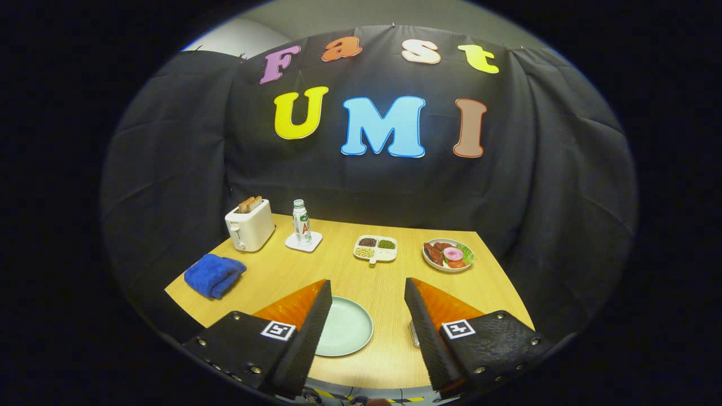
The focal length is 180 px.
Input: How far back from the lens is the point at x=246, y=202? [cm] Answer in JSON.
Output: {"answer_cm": 65.3}
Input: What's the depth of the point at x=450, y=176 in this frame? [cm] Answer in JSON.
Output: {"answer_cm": 75.2}
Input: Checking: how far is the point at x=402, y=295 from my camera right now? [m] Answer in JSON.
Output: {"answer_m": 0.459}
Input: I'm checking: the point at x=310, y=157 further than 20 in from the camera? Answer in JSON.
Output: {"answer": true}
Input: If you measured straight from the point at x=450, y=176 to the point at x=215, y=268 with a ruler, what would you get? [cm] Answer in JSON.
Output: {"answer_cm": 98.7}
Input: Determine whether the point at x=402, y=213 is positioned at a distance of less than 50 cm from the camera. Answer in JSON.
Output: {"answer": false}
